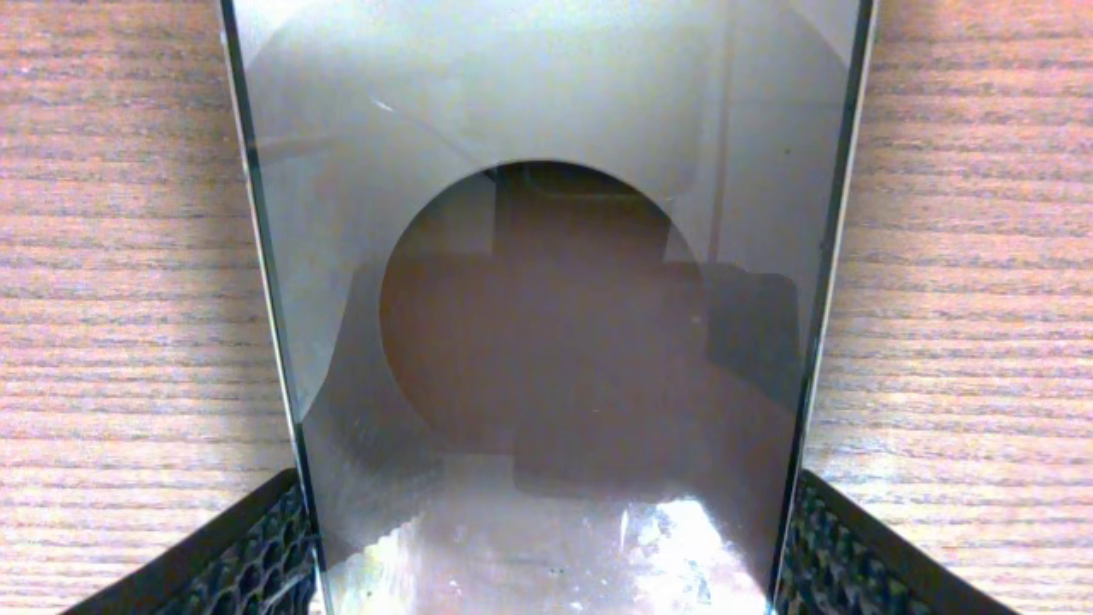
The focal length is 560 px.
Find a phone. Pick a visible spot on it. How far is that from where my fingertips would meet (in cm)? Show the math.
Where the fingertips would meet: at (545, 504), depth: about 9.5 cm
Phone: at (549, 171), depth: about 7.5 cm
Ahead = object depth - fingertip depth = 7.5 - 9.5 = -2.0 cm
Right of the fingertips: about 0.1 cm
Down from the fingertips: about -5.2 cm
Total distance = sqrt(ahead^2 + right^2 + down^2) = sqrt((-2.0)^2 + 0.1^2 + (-5.2)^2) = 5.6 cm
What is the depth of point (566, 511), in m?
0.091
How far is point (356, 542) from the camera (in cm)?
9.3
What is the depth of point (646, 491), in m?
0.090
